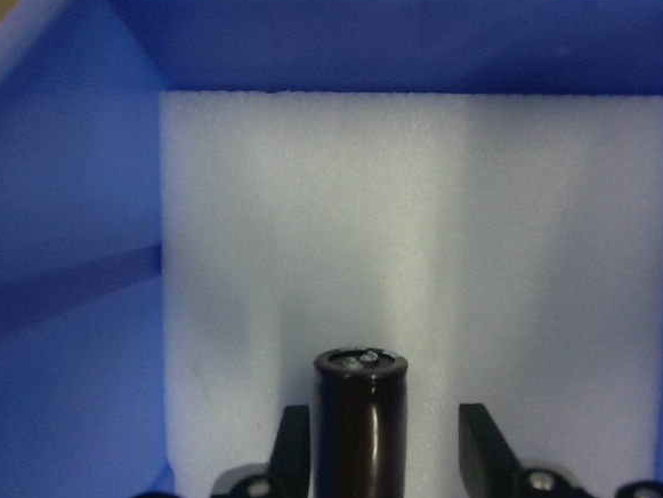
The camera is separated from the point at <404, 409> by 172mm.
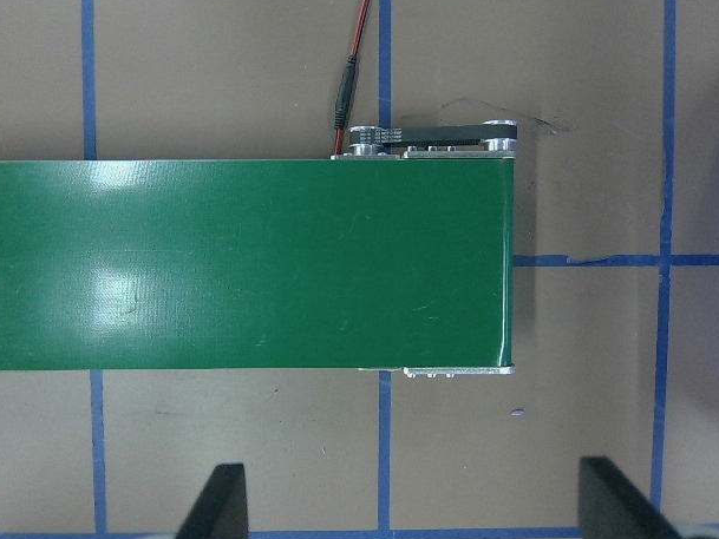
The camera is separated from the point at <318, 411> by 468mm.
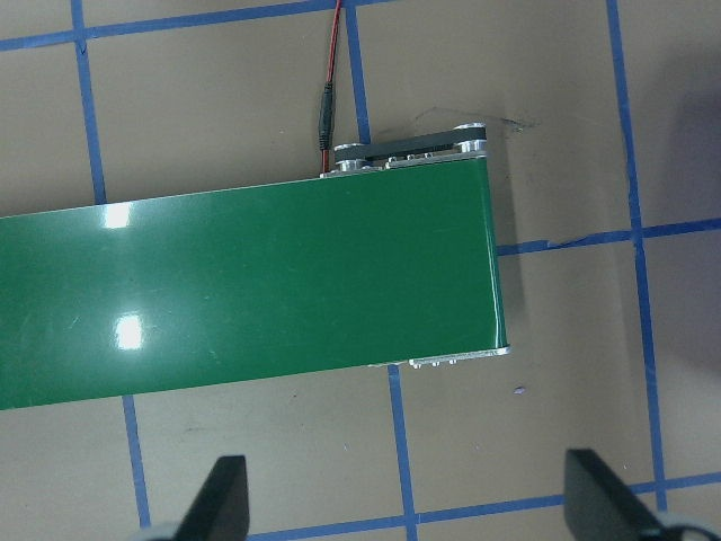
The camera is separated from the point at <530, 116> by 471mm.
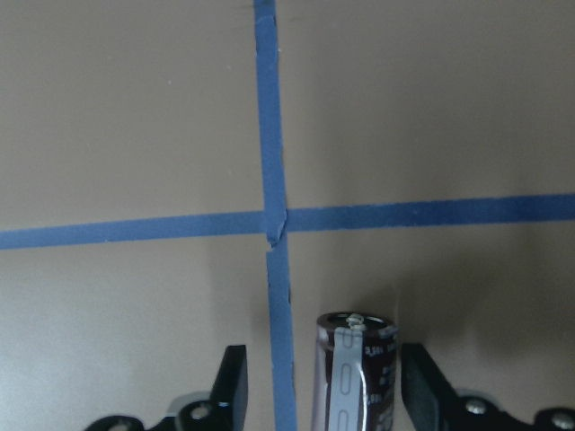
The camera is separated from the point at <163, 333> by 195mm.
